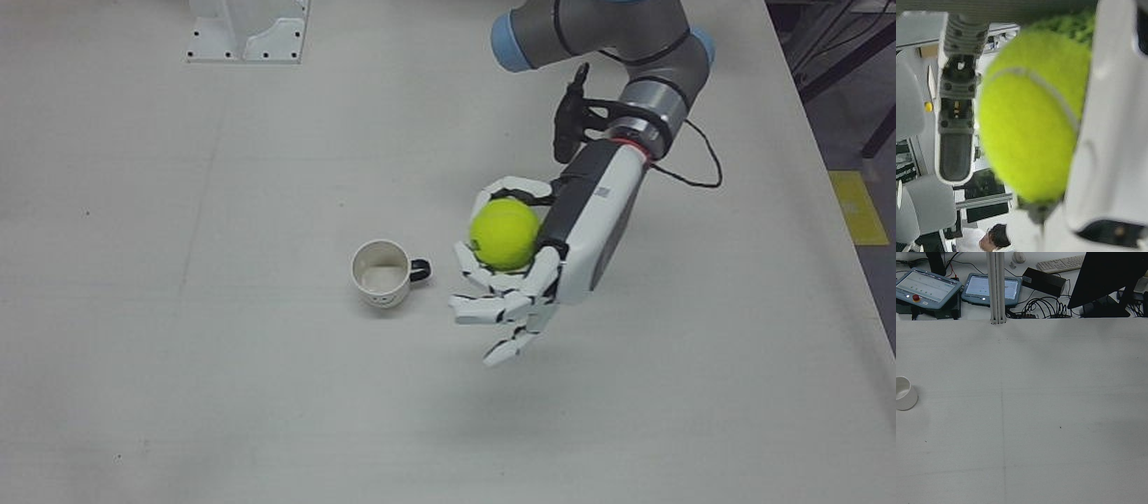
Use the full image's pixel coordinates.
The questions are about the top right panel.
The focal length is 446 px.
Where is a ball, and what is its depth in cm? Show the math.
Pixel: (1033, 129)
Edge pixels: (1016, 195), (1043, 20)
Apparent size = √((1043 − 1016)² + (195 − 20)²) = 177 px
Physical size ≈ 4.4 cm
Distance from the camera = focal length × physical size ÷ apparent size = 446 × 4.4 ÷ 177 = 11.1 cm
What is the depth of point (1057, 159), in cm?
10.3
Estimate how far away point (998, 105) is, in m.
0.108
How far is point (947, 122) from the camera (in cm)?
21.5
